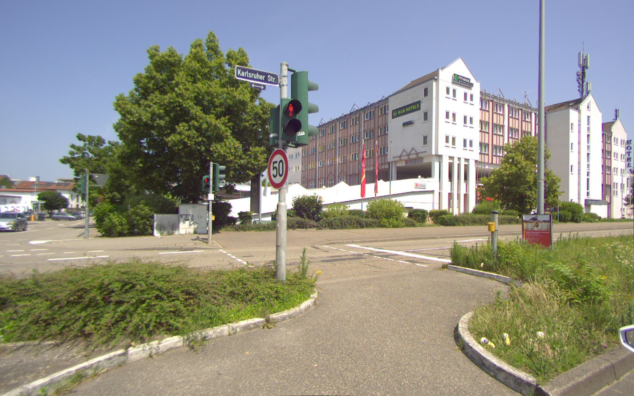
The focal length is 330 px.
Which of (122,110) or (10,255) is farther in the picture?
(122,110)

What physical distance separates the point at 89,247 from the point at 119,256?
3605 millimetres

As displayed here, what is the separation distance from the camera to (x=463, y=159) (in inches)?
1657

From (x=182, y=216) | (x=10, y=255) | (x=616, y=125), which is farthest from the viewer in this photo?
(x=616, y=125)

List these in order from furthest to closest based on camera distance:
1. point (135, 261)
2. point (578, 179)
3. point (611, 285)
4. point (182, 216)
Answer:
point (578, 179) > point (182, 216) > point (135, 261) > point (611, 285)

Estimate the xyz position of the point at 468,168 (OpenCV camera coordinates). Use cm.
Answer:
(1927, -397, 4217)

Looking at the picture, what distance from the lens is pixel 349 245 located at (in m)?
13.7

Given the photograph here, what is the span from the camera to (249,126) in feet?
60.7

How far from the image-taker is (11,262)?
29.6ft

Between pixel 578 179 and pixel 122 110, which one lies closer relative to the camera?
pixel 122 110

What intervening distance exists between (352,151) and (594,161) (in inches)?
1595

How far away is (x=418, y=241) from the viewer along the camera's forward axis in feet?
50.9

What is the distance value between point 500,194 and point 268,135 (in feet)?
92.1

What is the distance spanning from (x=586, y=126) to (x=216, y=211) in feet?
201

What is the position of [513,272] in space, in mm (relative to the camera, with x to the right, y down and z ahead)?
(3981, 1419, 6664)

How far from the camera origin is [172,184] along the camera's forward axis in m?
18.3

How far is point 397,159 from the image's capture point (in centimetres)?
4514

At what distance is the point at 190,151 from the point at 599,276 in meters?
17.8

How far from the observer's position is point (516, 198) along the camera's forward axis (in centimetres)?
3455

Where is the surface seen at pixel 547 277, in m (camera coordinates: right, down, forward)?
(3.14, 1.02, 4.48)

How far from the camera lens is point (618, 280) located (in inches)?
207

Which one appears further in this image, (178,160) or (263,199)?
(263,199)

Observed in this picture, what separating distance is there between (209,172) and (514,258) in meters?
14.2
